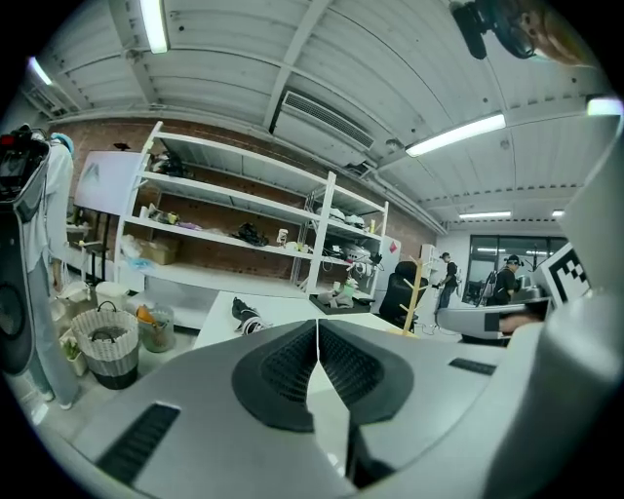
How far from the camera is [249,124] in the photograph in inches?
60.86

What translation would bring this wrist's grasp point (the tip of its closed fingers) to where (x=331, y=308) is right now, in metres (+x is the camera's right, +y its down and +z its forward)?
(0.073, 0.241, 0.576)

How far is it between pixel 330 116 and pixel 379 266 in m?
2.043

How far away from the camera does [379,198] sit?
283.8cm

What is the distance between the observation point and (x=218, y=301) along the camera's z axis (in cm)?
54.7

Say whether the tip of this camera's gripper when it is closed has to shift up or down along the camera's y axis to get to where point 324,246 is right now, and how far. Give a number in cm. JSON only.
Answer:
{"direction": "up", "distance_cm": 7.9}

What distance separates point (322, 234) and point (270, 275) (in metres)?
0.955

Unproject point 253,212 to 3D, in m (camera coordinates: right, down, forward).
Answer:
(-0.803, -0.464, 1.821)

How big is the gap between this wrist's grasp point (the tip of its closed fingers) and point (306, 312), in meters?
0.621

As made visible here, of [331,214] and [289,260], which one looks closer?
[331,214]

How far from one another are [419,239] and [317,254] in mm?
3604

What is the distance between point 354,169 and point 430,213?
2.977 m

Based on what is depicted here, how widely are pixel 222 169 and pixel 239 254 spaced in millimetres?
1121

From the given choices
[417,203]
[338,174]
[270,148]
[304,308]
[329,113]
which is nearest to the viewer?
[304,308]

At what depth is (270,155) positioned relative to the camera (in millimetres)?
1862

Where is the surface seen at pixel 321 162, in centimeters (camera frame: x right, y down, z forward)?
(10.6, -132.1, 206.8)

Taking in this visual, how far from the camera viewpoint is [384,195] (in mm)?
2827

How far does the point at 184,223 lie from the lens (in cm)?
101.3

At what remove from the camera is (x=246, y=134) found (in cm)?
168.1

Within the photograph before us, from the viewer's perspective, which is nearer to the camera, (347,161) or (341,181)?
(347,161)

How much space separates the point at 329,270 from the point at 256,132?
90.53 inches

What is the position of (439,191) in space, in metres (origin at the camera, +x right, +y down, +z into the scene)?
(2.768, -1.261, 2.567)

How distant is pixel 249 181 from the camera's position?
5.766ft

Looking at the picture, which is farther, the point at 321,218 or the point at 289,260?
the point at 289,260

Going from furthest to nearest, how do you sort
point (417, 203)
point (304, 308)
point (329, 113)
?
point (417, 203) > point (329, 113) > point (304, 308)

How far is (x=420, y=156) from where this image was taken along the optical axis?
6.167 feet

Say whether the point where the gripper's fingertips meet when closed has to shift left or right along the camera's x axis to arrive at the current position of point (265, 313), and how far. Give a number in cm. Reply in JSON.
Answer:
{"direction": "left", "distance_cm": 21.0}
